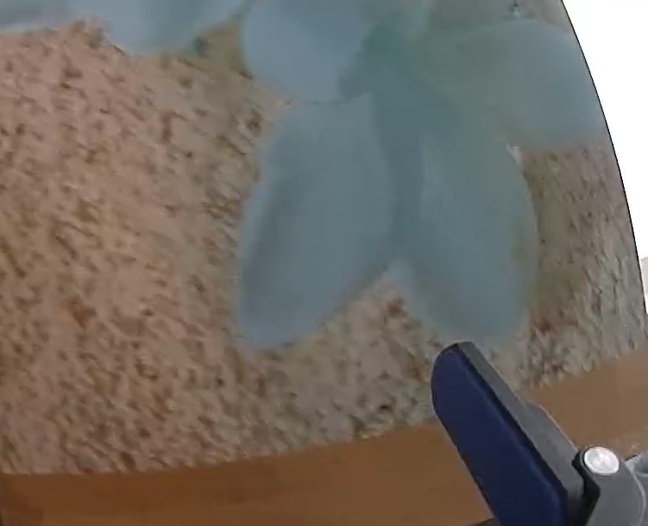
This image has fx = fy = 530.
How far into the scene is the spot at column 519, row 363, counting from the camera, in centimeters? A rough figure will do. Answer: The spot at column 519, row 363 sits about 25 cm away.
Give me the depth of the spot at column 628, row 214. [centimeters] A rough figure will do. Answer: Estimated at 26 cm.
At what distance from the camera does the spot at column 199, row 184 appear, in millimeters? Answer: About 232 mm.
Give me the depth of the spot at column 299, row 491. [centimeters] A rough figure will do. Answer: That's 23 cm.
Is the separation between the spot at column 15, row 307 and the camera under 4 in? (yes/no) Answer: no
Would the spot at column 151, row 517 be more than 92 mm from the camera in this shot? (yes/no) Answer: yes
